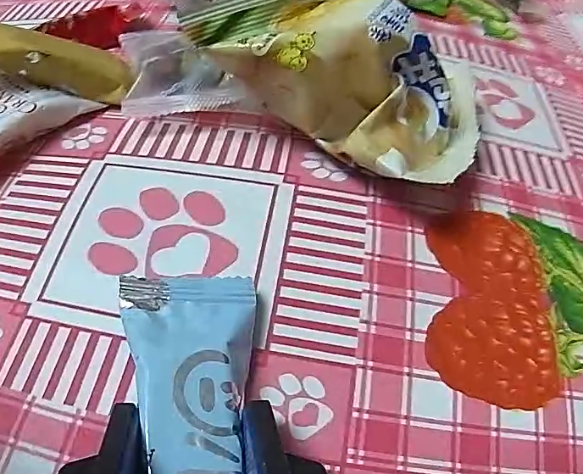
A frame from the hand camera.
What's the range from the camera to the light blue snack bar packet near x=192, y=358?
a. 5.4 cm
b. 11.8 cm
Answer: b
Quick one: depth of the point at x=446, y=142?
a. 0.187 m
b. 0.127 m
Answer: a
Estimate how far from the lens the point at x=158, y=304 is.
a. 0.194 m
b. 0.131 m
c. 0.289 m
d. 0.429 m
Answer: b
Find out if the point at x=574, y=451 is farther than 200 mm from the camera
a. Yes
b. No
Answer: b
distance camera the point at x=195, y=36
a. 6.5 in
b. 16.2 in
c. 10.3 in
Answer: a
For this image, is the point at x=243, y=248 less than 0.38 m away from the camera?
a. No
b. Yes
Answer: b
